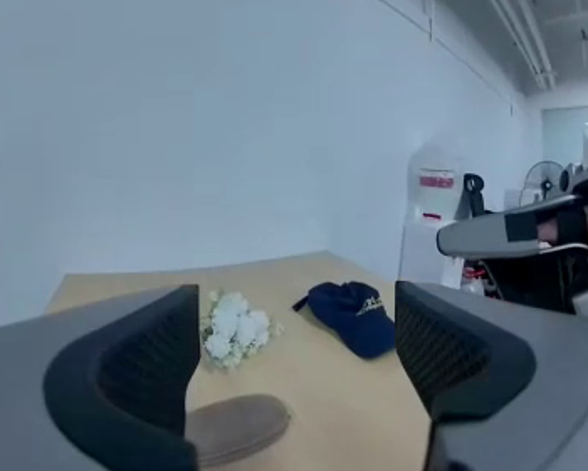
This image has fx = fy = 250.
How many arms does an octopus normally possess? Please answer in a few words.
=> Eight arms
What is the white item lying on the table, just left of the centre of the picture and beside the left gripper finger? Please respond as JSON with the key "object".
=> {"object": "flowers"}
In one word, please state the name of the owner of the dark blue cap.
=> Unknown
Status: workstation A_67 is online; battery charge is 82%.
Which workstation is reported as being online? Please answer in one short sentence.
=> The workstation reported as online is A_67.
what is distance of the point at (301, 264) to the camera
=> 106.9 cm.
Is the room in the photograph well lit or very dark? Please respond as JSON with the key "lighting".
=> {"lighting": "well lit"}
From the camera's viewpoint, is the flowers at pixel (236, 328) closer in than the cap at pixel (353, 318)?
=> Yep.
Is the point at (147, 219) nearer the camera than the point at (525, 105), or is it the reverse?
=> The point at (147, 219).
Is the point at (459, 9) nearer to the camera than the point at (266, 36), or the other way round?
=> The point at (266, 36).
